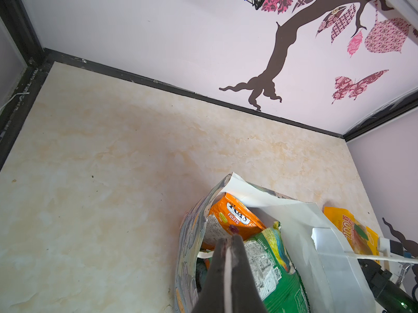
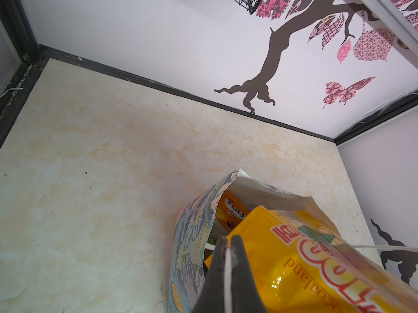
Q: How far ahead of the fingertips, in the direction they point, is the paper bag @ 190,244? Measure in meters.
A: Close to 0.052m.
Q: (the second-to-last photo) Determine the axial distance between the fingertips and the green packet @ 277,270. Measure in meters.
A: 0.068m or so.
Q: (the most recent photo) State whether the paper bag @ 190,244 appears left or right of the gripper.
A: Left, as far as I can tell.
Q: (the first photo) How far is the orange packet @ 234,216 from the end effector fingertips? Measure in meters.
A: I estimate 0.153m.
